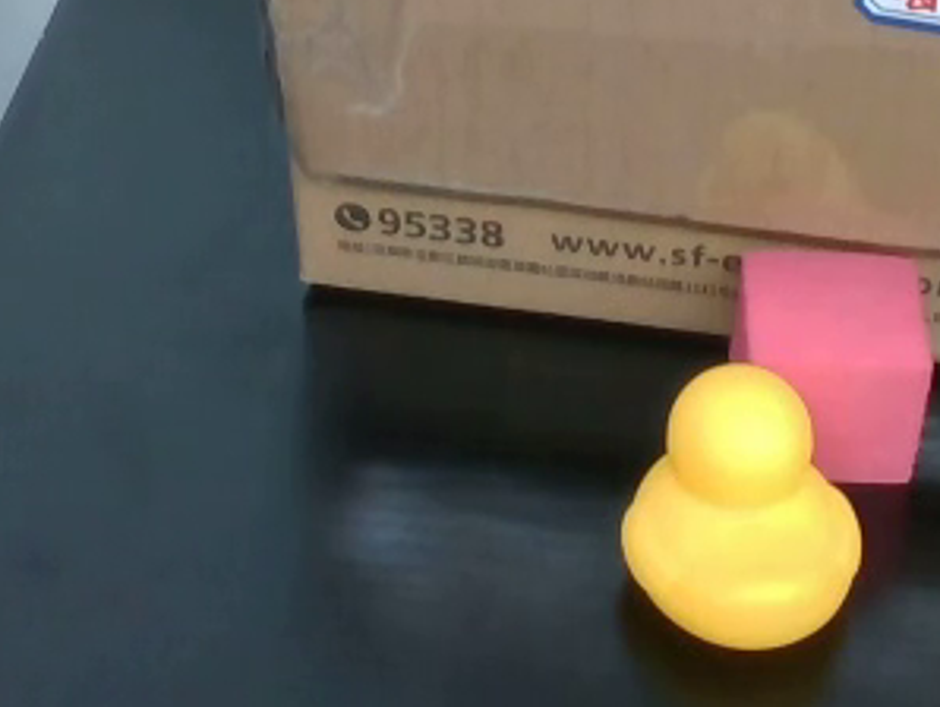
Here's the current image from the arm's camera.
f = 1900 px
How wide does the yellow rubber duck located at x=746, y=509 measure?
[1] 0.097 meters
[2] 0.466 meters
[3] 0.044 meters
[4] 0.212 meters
[3]
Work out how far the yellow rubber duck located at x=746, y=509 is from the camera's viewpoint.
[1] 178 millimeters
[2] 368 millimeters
[2]
